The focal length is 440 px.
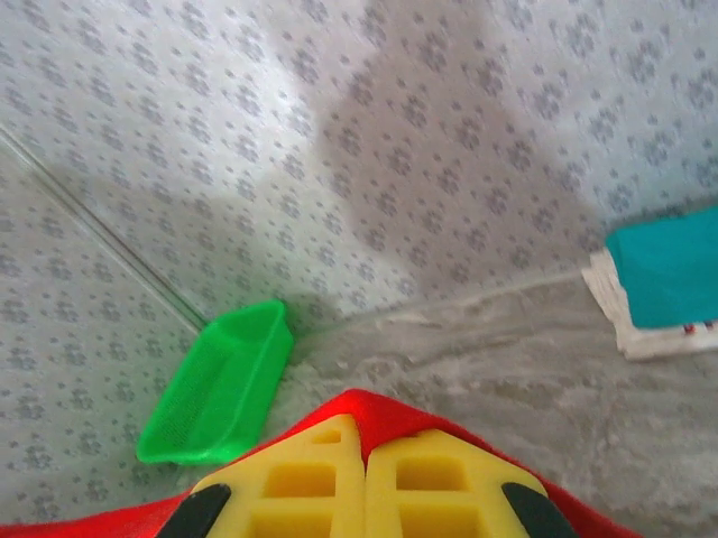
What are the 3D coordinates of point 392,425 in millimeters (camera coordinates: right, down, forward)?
(6, 30, 83)

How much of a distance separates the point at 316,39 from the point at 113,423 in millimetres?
811

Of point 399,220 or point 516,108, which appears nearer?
point 516,108

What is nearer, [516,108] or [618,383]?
[618,383]

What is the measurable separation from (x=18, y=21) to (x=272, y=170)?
444 millimetres

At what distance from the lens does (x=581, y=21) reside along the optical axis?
533 millimetres

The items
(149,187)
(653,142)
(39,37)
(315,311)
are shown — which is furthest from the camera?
(315,311)

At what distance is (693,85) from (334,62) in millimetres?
472

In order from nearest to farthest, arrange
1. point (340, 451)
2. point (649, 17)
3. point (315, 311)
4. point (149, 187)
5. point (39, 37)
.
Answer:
1. point (340, 451)
2. point (649, 17)
3. point (39, 37)
4. point (149, 187)
5. point (315, 311)

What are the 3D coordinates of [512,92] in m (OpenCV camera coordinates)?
(0.210, -0.246, 0.604)

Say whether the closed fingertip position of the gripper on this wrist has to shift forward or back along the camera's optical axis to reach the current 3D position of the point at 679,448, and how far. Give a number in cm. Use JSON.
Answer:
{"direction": "forward", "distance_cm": 39.2}

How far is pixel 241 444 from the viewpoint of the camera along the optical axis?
78.3 cm

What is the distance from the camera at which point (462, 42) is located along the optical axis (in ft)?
1.887

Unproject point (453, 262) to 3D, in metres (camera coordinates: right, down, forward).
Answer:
(0.176, -0.013, 0.827)

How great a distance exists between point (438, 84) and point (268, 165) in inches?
12.54

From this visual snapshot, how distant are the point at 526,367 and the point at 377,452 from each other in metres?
0.647

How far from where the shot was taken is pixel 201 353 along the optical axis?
1.028 metres

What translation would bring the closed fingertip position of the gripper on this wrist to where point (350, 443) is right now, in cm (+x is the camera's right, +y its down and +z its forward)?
(-0.3, -0.5, -1.7)

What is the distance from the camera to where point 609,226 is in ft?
2.328

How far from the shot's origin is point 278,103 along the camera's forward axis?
68.6 centimetres

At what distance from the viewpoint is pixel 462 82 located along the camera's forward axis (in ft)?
1.999

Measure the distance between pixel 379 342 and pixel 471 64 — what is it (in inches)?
20.33

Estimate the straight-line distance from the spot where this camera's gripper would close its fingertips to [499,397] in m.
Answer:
0.609

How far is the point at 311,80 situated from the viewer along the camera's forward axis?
2.135 ft

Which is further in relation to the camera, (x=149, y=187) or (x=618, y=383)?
(x=149, y=187)

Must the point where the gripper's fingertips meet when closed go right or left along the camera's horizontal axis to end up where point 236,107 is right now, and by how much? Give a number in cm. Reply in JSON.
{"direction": "left", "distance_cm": 20.2}

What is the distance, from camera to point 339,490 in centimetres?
6.3
